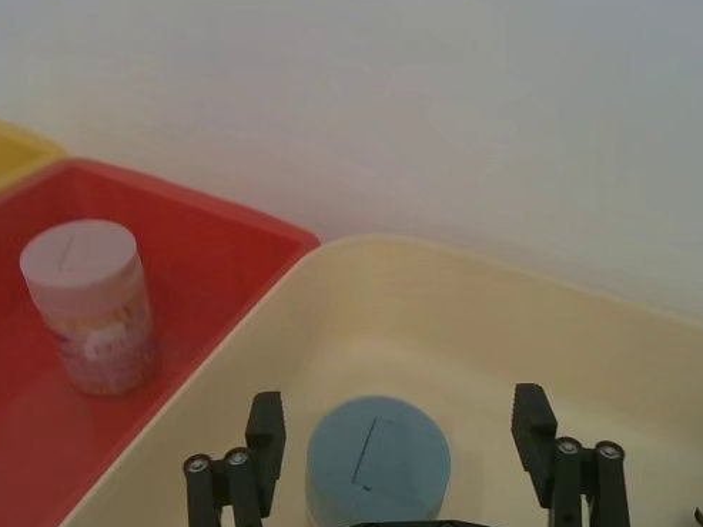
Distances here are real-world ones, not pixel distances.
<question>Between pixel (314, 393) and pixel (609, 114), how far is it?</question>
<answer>It's about 204 millimeters.</answer>
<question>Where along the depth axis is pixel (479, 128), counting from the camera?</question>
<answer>299 millimeters, roughly.</answer>
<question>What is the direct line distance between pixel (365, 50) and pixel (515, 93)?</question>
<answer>Around 83 millimeters.</answer>
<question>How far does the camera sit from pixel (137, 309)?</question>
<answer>Estimated at 288 millimeters.</answer>
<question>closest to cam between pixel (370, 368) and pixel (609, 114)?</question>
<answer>Pixel (609, 114) sits closer.</answer>
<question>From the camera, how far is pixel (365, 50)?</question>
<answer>304 millimeters or so.</answer>
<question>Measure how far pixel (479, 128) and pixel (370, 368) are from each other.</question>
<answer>Approximately 144 millimeters.</answer>
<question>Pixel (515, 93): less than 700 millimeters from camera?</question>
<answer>yes</answer>
